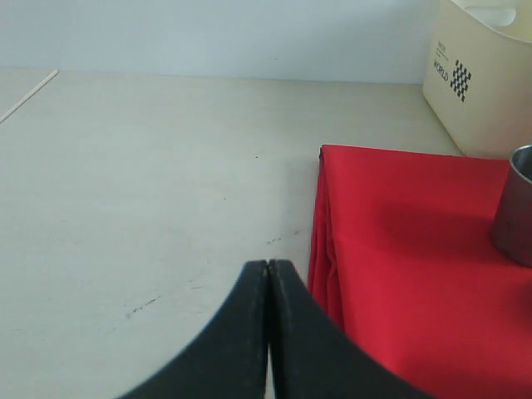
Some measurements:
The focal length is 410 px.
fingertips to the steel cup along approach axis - 19 centimeters
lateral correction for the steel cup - 19 centimeters right
